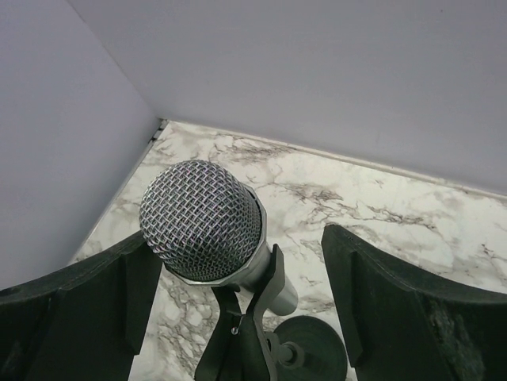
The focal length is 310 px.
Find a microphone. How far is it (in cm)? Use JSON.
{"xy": [203, 220], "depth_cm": 11.0}
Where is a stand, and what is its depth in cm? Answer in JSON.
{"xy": [303, 349], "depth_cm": 41.7}
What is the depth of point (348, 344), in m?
0.116
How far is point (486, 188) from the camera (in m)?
0.470
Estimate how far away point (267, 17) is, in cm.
38.8
